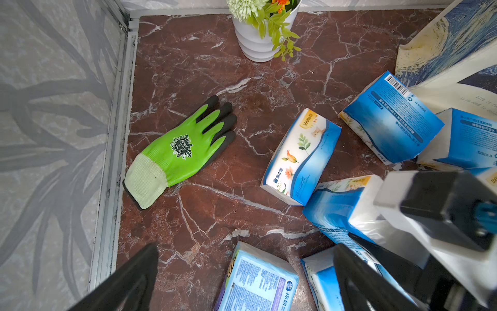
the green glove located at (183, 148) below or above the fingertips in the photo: above
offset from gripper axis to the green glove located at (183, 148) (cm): 12.2 left; 5.1 down
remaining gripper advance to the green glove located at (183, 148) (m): 0.239
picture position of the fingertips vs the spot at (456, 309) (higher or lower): higher
